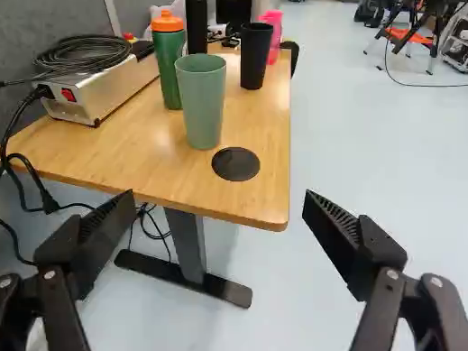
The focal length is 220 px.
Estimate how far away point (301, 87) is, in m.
2.26
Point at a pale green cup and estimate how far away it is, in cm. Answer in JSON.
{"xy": [198, 100], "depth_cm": 36.1}
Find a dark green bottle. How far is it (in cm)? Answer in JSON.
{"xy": [167, 26], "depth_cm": 43.3}
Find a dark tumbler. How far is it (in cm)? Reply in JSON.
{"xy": [257, 33], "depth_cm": 53.5}
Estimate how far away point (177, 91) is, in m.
0.53
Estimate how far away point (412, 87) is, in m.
2.30
